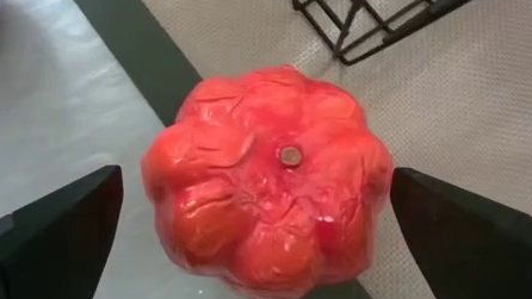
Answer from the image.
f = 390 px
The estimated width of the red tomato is 0.064 m.
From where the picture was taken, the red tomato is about 0.104 m away.
